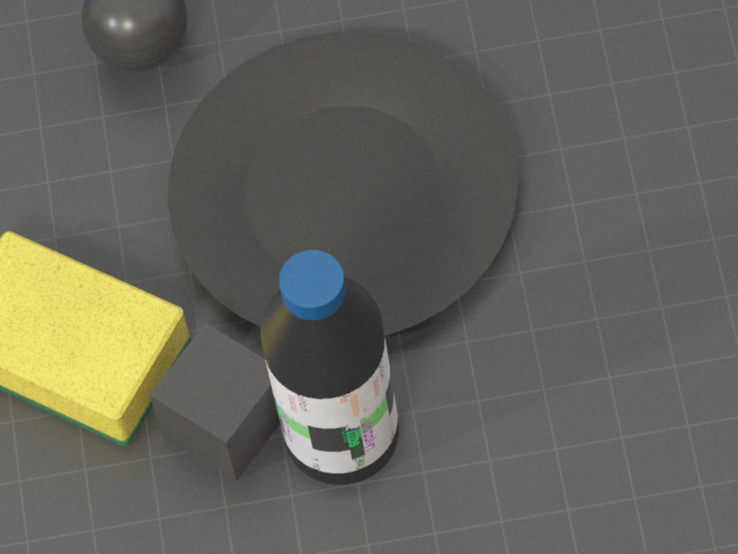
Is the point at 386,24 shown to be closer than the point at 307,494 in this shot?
No

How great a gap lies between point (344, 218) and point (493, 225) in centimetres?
8.0

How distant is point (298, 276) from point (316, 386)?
0.064m

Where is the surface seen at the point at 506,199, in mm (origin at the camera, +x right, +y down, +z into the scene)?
(72, -40, 1770)

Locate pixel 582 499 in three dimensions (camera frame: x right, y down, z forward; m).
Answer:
(0.107, 0.112, 1.706)

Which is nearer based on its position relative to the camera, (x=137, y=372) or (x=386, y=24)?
(x=137, y=372)

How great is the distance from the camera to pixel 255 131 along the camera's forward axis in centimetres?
180.7

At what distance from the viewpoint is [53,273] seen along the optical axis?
174.5 centimetres

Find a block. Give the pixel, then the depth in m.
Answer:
[217, 402], 1.692 m

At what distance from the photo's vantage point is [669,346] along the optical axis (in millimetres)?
1740

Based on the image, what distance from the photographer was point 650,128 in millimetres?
1798

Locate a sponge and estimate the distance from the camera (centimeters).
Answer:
(82, 339), 172.7 centimeters

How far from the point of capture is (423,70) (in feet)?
5.939

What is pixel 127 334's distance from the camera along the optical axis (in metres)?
1.726

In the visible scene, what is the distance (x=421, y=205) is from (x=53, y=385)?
219mm

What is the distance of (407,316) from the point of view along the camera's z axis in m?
1.744

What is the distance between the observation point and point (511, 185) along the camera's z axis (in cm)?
177.3

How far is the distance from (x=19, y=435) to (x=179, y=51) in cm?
23.7
